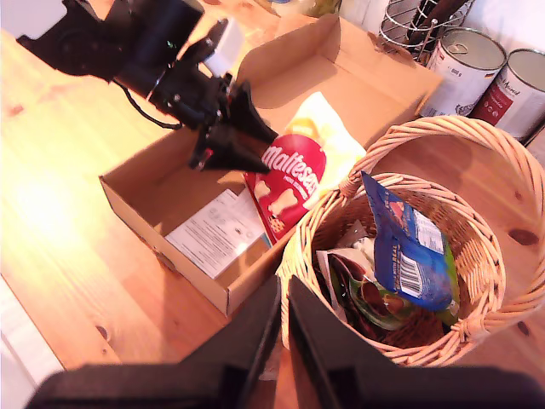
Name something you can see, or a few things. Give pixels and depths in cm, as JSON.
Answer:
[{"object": "basket", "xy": [478, 247], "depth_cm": 38.5}, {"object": "blue bag", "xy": [408, 247], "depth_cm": 33.7}, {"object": "white printed sheet", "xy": [216, 231], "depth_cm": 47.7}]

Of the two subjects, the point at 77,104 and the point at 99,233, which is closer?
the point at 99,233

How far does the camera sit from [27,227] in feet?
1.477

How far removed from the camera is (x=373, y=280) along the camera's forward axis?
36.4 cm

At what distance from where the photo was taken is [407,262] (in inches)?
13.09

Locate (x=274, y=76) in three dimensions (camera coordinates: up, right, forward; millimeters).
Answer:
(193, -5, 571)

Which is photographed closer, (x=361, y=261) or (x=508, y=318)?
(x=508, y=318)

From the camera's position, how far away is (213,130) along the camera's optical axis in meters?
0.409

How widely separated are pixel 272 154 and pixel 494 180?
14.18 inches

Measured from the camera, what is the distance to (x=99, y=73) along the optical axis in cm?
35.9

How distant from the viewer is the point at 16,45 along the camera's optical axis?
62.4 cm

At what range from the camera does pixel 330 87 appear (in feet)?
1.906

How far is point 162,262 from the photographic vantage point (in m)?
0.448

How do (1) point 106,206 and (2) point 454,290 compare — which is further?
(1) point 106,206

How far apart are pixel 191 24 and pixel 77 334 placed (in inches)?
12.82

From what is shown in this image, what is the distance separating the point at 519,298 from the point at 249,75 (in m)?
0.409

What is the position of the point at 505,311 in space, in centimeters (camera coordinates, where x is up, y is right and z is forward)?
(-7.5, 16.2, 27.6)

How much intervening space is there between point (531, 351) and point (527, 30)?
474mm
